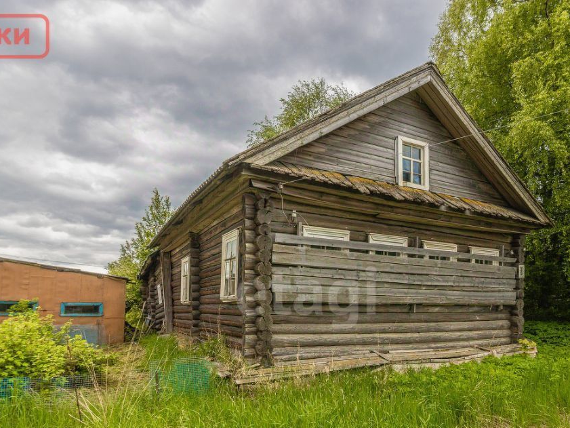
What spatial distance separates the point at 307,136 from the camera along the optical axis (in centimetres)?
862

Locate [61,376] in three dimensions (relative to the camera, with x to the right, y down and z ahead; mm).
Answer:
(-3145, 2298, 6174)

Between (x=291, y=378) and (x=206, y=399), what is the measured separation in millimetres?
1763

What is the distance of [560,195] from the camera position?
42.5 ft

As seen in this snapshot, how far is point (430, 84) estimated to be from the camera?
10.7m

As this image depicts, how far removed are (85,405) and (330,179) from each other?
17.6 ft

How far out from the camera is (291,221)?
8.32m

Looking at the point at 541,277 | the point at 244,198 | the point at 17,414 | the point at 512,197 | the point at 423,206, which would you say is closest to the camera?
the point at 17,414

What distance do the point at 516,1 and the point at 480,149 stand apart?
8.93 meters

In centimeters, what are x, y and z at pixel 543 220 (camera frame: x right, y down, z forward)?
(730, 19, 1157)

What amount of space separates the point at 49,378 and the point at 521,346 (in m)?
10.5

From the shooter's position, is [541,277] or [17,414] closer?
[17,414]

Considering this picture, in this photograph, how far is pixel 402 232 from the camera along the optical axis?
971cm

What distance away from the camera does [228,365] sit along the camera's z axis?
746cm

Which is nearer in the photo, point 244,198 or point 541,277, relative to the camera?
point 244,198

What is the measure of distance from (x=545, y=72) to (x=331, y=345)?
488 inches

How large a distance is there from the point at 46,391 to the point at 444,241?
862 centimetres

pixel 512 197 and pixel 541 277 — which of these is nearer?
pixel 512 197

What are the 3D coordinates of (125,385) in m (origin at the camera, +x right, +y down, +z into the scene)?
(-2.26, 2.44, 6.17)

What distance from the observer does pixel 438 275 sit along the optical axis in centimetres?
965

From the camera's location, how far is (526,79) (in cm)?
1439

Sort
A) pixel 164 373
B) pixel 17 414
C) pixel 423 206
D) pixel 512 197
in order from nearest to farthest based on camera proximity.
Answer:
1. pixel 17 414
2. pixel 164 373
3. pixel 423 206
4. pixel 512 197

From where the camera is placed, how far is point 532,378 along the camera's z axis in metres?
7.09
